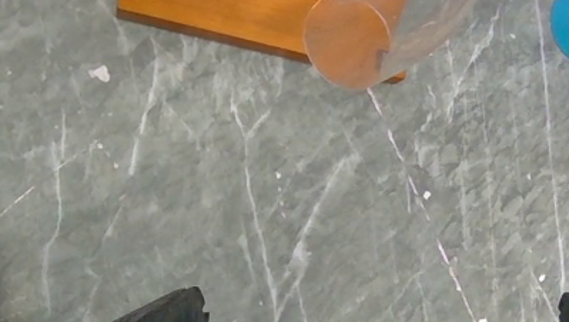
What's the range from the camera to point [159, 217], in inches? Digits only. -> 17.5
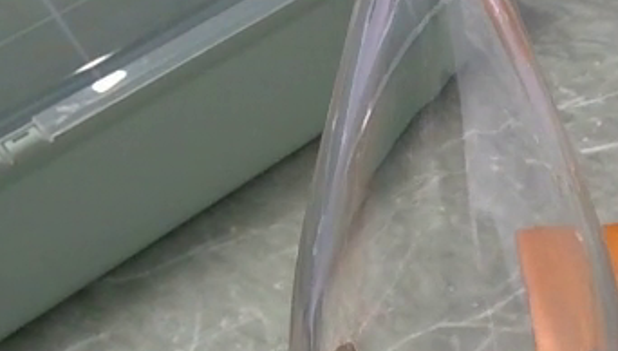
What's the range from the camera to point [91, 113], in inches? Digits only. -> 16.5
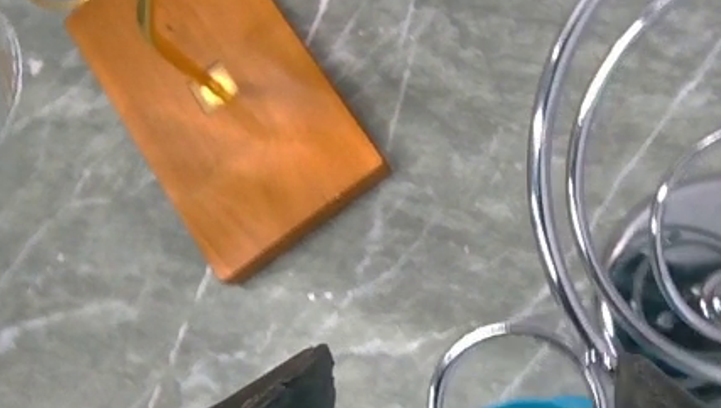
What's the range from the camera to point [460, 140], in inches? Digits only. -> 17.4
